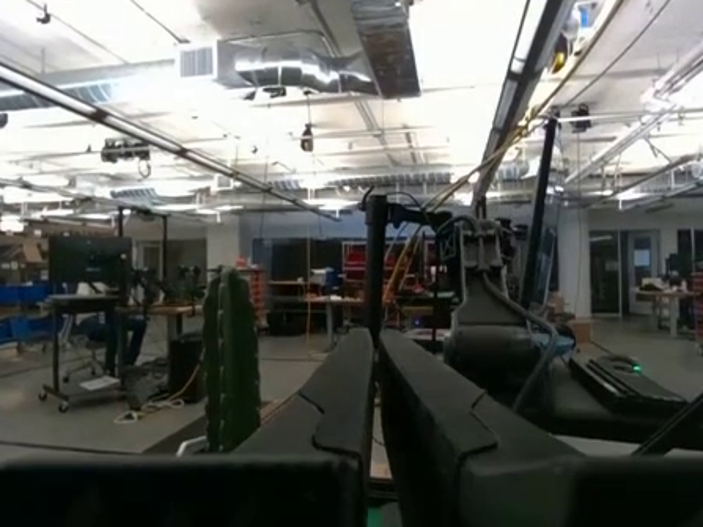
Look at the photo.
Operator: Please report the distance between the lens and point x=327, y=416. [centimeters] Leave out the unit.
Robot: 6.7
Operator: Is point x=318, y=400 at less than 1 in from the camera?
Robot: no
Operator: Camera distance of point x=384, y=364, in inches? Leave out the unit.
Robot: 3.6
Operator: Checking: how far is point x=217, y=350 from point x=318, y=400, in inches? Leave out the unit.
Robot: 22.9
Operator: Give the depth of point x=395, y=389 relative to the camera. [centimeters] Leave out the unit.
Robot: 8.6
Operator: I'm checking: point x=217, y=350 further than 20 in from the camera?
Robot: yes
